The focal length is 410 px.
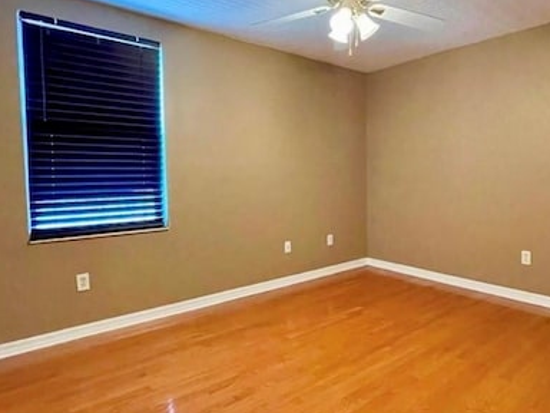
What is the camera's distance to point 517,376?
221 cm

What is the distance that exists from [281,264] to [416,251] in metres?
1.46

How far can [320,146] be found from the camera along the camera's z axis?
14.4 feet

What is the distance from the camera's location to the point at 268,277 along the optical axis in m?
4.08

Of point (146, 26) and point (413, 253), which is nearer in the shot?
point (146, 26)

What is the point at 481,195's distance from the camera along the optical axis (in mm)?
3653

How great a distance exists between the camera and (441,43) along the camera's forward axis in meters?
3.64

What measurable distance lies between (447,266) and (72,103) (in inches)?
138

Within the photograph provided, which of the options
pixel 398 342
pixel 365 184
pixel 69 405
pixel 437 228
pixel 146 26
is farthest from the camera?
pixel 365 184

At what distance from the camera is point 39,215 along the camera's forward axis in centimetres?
297

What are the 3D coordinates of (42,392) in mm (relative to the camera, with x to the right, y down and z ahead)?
(-1205, 976, 2398)

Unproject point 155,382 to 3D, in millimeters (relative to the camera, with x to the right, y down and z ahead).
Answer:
(-642, 971, 2435)

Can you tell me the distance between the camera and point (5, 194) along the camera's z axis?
9.28 ft

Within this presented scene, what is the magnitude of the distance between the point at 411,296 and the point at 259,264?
1446 millimetres

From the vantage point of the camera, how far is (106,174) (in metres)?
3.23

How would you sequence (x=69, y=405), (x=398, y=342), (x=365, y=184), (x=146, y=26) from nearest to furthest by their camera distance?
1. (x=69, y=405)
2. (x=398, y=342)
3. (x=146, y=26)
4. (x=365, y=184)

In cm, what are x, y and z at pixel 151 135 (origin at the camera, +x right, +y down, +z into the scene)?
(-95, -56, 340)

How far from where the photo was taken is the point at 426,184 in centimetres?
415

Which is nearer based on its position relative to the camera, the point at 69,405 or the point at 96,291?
the point at 69,405

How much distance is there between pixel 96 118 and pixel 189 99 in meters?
0.73

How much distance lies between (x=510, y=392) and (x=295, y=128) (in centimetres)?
295

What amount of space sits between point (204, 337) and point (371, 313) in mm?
1310

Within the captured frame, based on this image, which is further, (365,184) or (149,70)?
(365,184)
